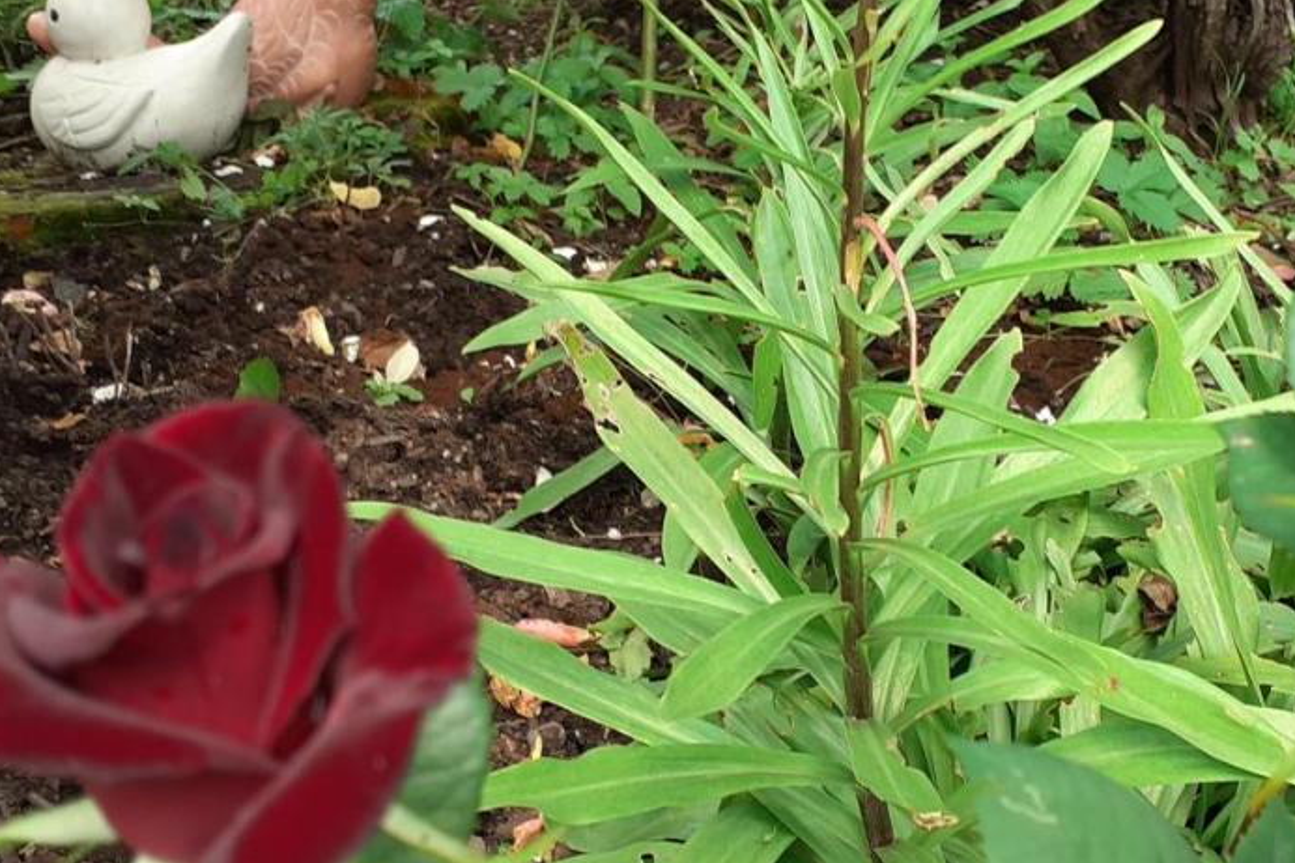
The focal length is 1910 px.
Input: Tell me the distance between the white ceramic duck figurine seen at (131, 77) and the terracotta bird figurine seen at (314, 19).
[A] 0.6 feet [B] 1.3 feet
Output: A
